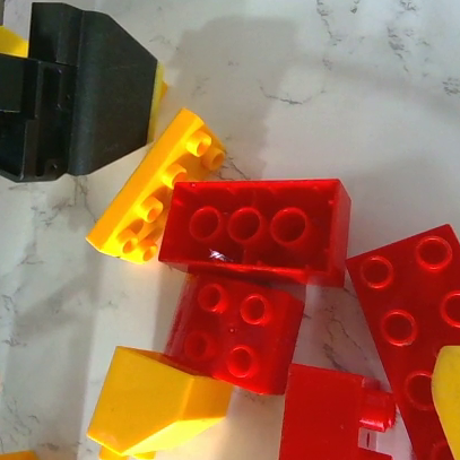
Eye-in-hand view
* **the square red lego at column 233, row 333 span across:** 4.2 centimetres
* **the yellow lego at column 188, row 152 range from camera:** 17.6 centimetres
